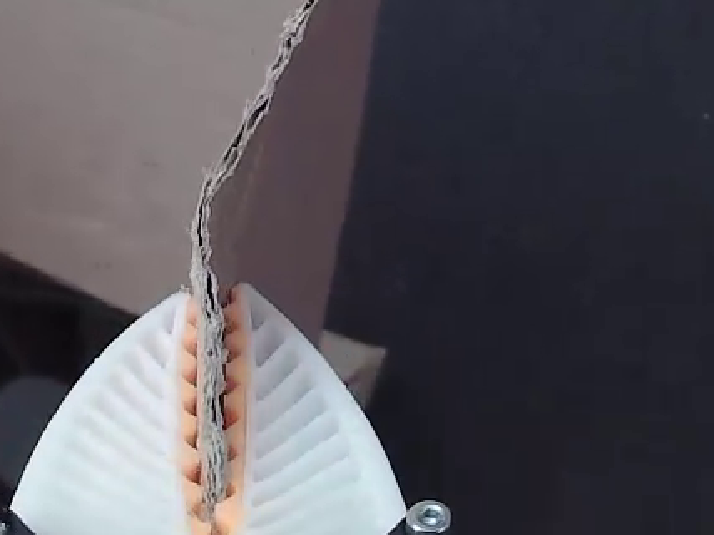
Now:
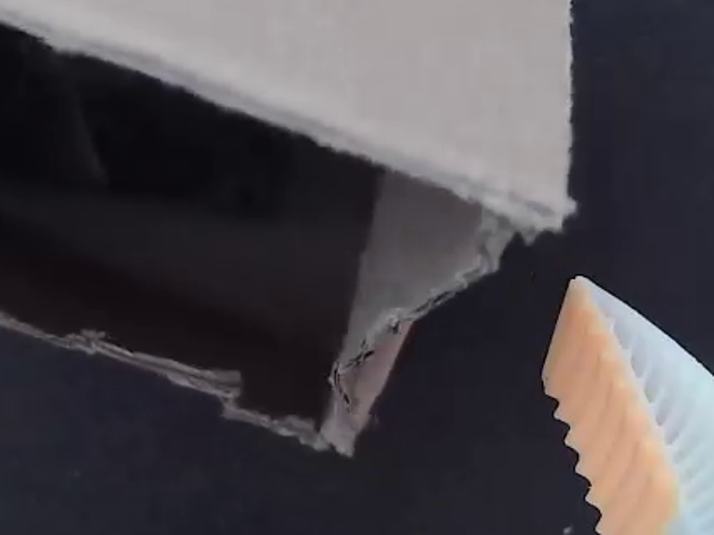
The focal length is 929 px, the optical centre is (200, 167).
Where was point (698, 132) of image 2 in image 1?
[576, 498]
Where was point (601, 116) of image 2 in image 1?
[483, 500]
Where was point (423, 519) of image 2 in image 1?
out of view
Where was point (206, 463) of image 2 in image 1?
out of view
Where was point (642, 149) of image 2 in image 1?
[521, 520]
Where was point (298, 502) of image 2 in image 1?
out of view
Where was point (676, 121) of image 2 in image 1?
[555, 493]
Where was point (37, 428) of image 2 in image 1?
out of view
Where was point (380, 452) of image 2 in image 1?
out of view
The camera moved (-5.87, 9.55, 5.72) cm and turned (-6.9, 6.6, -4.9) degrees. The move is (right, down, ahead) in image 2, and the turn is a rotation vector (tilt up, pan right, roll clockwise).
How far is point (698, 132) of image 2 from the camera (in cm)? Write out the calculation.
In image 1: (576, 498)
Lens distortion: too large to triangulate
Estimated depth ~ 22.8 cm
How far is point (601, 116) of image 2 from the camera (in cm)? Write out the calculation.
In image 1: (483, 500)
Lens distortion: too large to triangulate
Estimated depth ~ 23.2 cm
